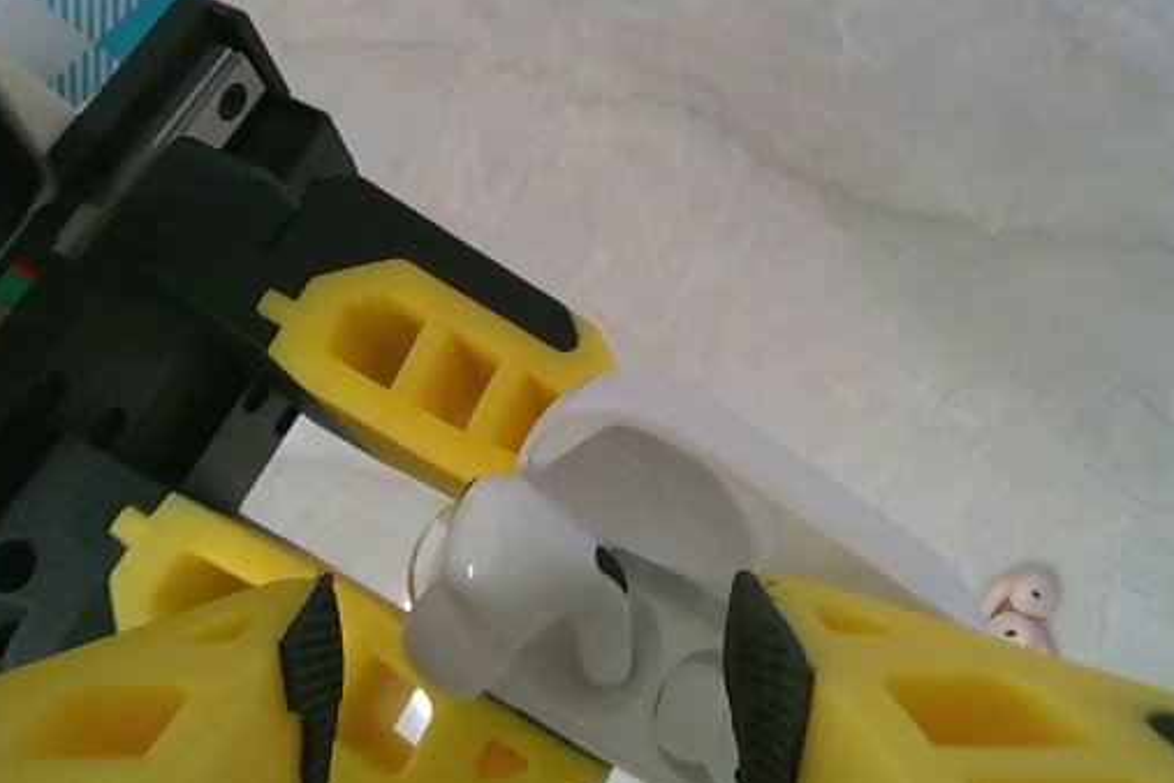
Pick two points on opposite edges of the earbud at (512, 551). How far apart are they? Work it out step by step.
Real size: about 1.8 cm
Edge pixels: (507, 475), (519, 653)
Size in pixels = sqrt((519 - 507)^2 + (653 - 475)^2) = 178 px
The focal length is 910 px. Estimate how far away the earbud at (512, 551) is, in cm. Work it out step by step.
Distance from the camera = focal length * real size / size in pixels = 910 * 1.8 / 178 = 9.2 cm
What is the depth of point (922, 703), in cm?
7.0
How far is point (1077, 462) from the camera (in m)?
0.334
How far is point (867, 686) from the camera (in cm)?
6.7
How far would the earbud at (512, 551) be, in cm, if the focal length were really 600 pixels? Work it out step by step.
Distance from the camera = focal length * real size / size in pixels = 600 * 1.8 / 178 = 6.1 cm
